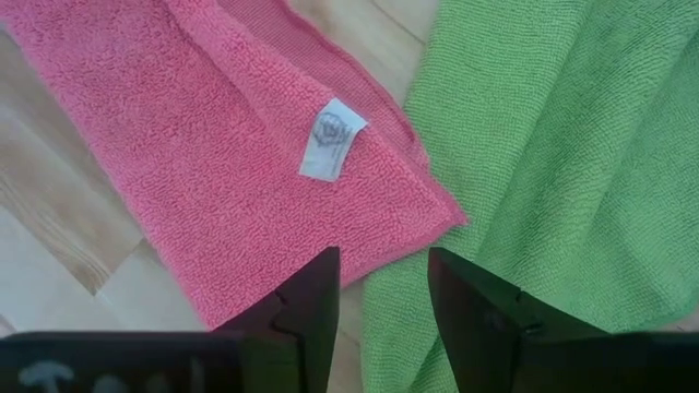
point (x=531, y=52) camera depth: 18.0cm
camera range to point (x=384, y=90): 19.4cm
measured depth of point (x=532, y=60): 18.0cm
lens-to-point (x=612, y=223) distance: 17.1cm
range to point (x=274, y=144): 19.2cm
